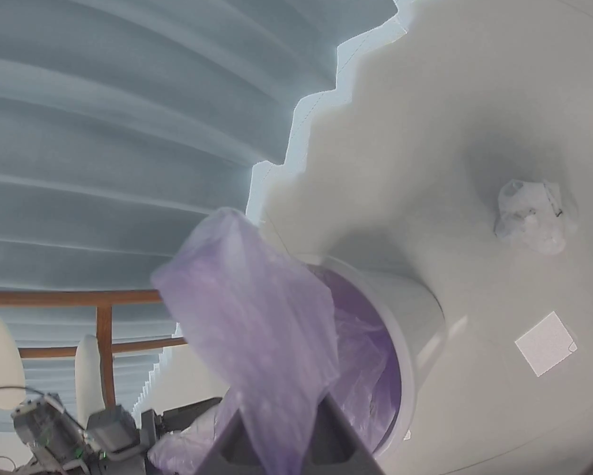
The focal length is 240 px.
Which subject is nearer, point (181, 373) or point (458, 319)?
point (458, 319)

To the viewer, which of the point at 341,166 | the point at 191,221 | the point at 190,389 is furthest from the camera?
the point at 190,389

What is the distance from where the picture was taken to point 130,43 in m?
0.315

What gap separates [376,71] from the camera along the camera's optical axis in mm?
467

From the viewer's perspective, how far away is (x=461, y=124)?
0.342 m

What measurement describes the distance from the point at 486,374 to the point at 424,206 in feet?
0.927

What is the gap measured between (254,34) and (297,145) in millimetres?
295

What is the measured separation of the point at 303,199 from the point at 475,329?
17.30 inches

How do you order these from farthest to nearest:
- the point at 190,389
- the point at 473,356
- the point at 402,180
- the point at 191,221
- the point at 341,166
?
the point at 190,389 > the point at 191,221 > the point at 341,166 > the point at 402,180 > the point at 473,356

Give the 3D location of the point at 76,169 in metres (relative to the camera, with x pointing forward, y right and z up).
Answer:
(0.376, -0.438, 0.139)

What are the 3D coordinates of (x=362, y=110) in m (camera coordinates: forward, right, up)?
(0.485, 0.142, 0.272)

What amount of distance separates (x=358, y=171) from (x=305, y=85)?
0.799 feet

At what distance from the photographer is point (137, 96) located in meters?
0.331

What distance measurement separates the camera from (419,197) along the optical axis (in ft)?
1.277

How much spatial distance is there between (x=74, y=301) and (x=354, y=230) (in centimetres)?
54.5

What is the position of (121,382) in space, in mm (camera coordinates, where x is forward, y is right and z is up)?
(1414, -1320, -1085)

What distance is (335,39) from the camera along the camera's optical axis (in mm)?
478

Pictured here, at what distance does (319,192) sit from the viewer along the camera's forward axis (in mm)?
549

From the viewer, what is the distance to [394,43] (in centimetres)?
43.5

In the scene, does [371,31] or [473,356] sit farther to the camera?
[371,31]

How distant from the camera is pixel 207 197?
0.592 meters

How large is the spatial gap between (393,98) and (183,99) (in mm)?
404

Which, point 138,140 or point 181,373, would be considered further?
point 181,373
